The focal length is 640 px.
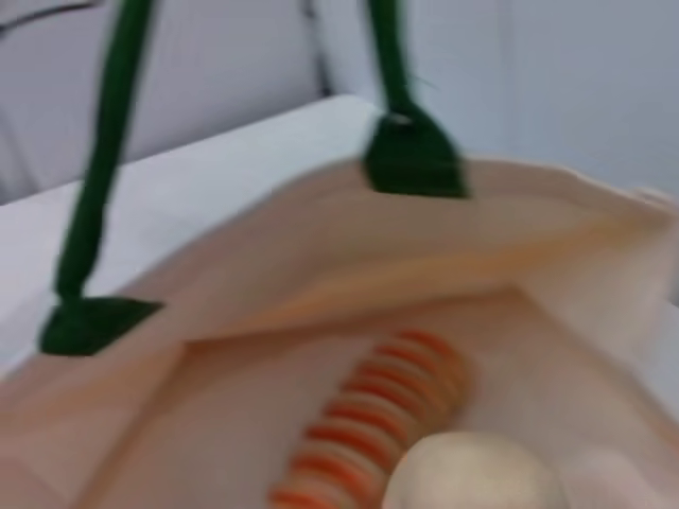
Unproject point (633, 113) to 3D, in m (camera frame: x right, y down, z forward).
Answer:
(0.207, -0.103, 0.469)

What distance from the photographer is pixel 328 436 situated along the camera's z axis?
0.331 metres

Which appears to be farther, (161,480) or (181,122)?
(181,122)

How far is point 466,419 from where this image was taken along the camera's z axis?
348 millimetres

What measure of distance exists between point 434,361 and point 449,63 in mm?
373

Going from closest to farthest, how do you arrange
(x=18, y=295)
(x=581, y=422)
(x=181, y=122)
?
(x=581, y=422) → (x=18, y=295) → (x=181, y=122)

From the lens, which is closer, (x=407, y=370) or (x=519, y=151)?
(x=407, y=370)

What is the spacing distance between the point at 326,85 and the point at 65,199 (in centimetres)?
37.7

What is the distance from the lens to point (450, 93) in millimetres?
655

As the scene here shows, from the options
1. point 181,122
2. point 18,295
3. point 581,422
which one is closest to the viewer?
point 581,422

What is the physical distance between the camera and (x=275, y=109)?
0.868m

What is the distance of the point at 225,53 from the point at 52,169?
249mm

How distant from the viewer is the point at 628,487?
11.74 inches

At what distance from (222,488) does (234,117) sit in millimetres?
592

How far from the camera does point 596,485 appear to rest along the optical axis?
30.2 cm

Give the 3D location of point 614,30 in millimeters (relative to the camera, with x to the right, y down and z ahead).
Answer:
(192, -162, 465)

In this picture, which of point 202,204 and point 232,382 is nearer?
point 232,382

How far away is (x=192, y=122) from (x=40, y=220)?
0.226 metres

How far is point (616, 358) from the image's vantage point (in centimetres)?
36.3

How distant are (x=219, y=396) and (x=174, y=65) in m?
0.509

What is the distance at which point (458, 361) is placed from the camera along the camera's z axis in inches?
14.75

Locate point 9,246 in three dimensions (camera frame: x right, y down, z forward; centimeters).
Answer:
(-33.7, -0.9, 64.8)

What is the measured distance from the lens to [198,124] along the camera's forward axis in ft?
2.700
